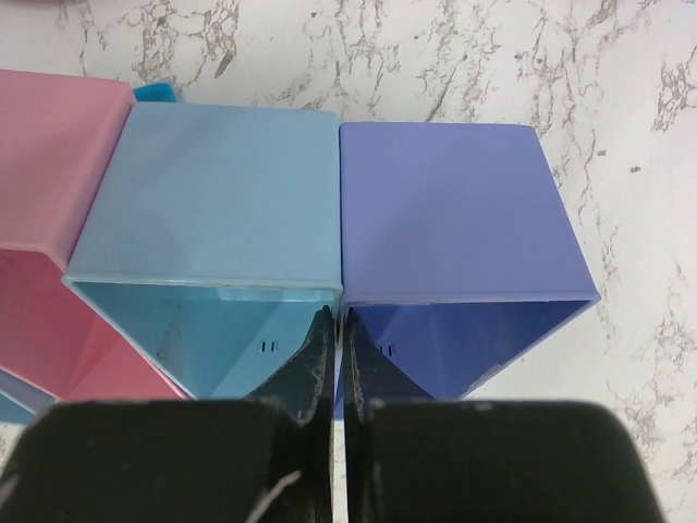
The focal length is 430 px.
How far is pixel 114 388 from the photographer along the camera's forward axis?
0.247 metres

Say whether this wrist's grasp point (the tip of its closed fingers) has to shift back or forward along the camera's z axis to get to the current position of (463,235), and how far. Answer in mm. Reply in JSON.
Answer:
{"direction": "back", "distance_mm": 25}

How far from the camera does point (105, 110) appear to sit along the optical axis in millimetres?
130

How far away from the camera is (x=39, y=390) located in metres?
0.225

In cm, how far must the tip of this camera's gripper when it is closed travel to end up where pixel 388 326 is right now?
7.4

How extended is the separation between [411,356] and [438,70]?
199mm

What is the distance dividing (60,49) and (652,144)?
415 mm

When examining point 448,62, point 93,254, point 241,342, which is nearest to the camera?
point 93,254

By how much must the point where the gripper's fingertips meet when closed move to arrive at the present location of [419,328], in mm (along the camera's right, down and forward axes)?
(40, 14, 73)

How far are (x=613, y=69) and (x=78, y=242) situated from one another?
0.354 metres

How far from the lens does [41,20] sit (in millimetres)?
270

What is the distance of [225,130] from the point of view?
0.137 meters

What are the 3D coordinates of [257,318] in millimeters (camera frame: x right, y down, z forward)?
(-57, 36, 275)

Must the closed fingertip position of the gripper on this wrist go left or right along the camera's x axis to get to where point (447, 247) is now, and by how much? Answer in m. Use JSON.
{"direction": "right", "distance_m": 0.031}

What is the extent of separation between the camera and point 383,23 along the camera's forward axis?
0.949 feet

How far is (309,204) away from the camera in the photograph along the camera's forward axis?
4.95 inches

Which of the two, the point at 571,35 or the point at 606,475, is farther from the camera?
the point at 571,35

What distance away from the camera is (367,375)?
8.9 cm

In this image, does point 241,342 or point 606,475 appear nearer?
point 606,475

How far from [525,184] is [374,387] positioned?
0.287 ft

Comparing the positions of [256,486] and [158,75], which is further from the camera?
[158,75]

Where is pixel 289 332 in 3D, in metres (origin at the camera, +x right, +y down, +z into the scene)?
(-0.036, 0.044, 0.269)

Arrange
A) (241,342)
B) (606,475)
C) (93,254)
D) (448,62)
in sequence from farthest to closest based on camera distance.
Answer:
(448,62)
(241,342)
(93,254)
(606,475)

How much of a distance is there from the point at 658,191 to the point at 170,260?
1.134 feet

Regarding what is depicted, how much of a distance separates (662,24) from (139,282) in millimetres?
389

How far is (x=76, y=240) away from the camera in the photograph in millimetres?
115

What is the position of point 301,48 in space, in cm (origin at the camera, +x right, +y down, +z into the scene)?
(-3.1, -14.4, 28.5)
